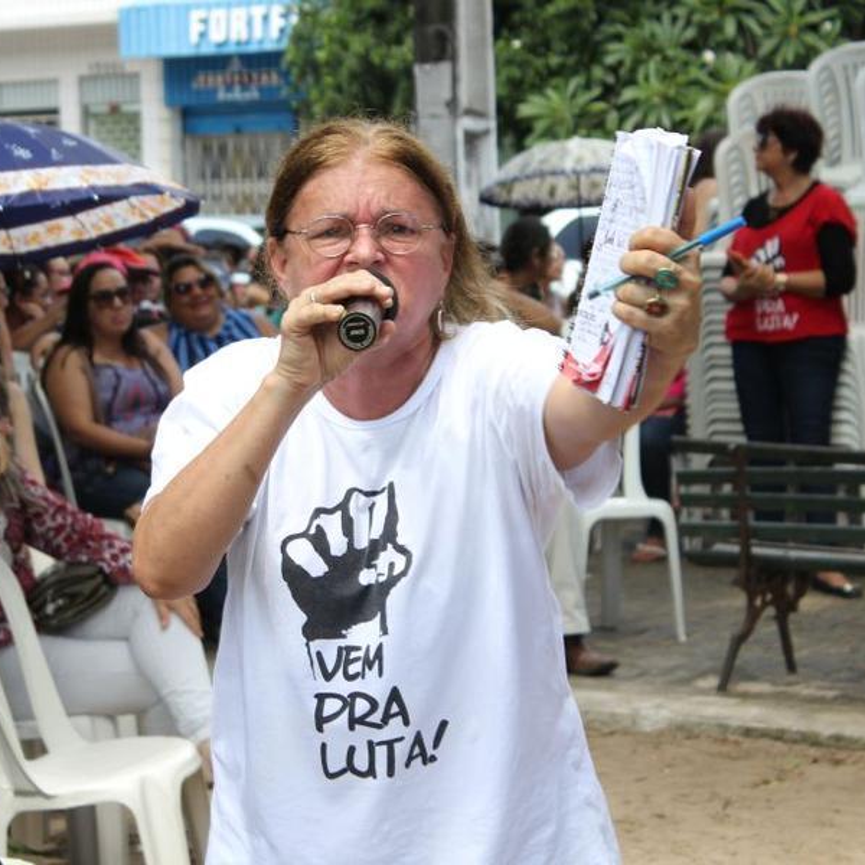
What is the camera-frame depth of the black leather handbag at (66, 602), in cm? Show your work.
Edge pixels: (36, 626), (110, 576)
Actual span across the line of sight ~ 24.5 cm
Span in the image = sqrt((110 - 36)**2 + (626 - 576)**2) = 89 px
Focal length ~ 1970 px
Distance = focal length * actual span / span in the image = 1970 * 24.5 / 89 = 542.3 cm
